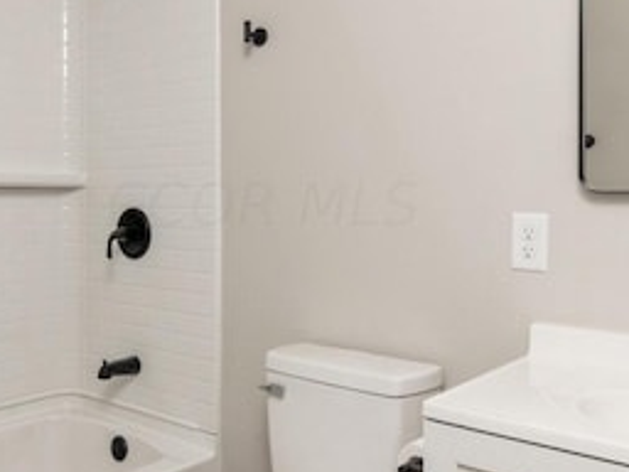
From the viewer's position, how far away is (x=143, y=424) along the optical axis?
7.76 feet

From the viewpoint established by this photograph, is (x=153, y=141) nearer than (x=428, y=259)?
No

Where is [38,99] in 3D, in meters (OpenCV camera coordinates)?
(-0.98, -0.48, 2.44)

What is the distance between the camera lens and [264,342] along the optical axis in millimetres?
2074

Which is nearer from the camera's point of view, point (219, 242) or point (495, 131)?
point (495, 131)

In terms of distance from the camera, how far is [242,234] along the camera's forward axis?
2.11 m

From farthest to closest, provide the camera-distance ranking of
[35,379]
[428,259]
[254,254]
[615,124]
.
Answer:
[35,379] > [254,254] > [428,259] > [615,124]

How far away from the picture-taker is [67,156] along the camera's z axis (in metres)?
2.54

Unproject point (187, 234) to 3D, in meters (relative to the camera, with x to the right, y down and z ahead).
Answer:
(-0.41, -0.01, 2.24)

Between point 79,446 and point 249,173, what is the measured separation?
1.17 meters

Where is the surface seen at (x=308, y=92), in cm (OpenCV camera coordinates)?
(-2, -39, 194)

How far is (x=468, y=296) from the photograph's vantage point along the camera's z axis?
1692mm

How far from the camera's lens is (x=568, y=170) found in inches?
60.9

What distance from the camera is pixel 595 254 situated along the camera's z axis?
152cm

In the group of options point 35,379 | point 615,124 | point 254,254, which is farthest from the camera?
point 35,379

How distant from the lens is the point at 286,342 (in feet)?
6.66

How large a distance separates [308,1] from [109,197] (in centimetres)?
103

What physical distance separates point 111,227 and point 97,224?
0.28 ft

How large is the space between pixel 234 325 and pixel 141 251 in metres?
0.45

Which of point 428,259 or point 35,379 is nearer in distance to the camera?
point 428,259

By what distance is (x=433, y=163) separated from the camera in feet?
5.67

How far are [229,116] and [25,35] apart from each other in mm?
875

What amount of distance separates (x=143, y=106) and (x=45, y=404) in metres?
1.10
